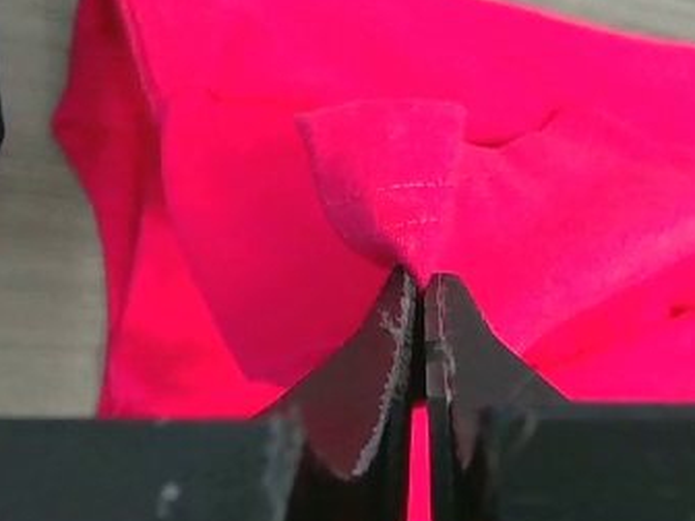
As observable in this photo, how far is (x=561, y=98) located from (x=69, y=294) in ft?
0.61

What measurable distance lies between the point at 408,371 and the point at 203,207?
6.23 inches

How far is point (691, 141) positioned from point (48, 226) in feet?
0.79

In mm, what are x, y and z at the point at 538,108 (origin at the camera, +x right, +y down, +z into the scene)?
(73, -58, 301)

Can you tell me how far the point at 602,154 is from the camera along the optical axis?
0.30 metres

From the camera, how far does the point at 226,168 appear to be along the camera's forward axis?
0.837 ft

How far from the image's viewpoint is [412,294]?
0.431ft

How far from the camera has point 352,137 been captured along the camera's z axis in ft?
0.48

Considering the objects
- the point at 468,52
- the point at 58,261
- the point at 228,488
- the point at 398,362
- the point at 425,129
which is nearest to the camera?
the point at 228,488

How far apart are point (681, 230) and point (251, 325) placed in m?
0.15

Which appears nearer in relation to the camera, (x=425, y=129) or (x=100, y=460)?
(x=100, y=460)

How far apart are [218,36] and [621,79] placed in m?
0.16

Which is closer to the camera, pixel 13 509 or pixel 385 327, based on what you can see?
pixel 13 509

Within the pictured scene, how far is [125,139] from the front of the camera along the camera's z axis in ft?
0.85

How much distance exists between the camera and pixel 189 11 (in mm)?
265

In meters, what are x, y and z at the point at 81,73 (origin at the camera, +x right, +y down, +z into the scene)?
(-0.083, -0.059, 0.261)

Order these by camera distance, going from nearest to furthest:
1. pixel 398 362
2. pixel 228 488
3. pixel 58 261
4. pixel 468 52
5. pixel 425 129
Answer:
pixel 228 488
pixel 398 362
pixel 425 129
pixel 58 261
pixel 468 52

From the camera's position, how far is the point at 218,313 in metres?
0.25

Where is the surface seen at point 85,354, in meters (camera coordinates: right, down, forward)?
(-0.077, 0.027, 0.255)

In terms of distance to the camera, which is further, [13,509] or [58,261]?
[58,261]

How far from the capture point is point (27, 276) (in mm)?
253

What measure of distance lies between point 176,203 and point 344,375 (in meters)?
0.16

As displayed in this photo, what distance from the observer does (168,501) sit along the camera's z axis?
0.111 feet
